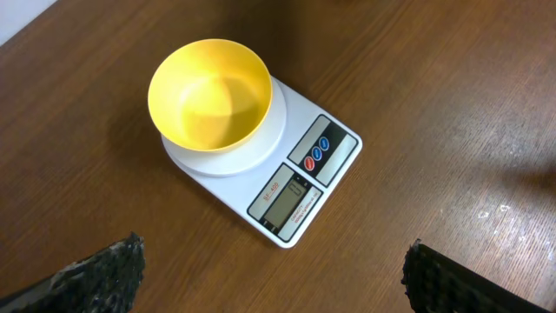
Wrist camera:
Is the bowl at 209,96 within 2 inches of the gripper's line of approach?
Answer: nope
If the gripper moves 20 inches in the direction it points, is it still short of the bowl at 209,96, or not?
Answer: nope
How far laterally do the gripper fingers have to travel to be aligned with the scale at 303,188? In inches, please. Tell me briefly.
Answer: Best guess: 1.1 inches to the right.
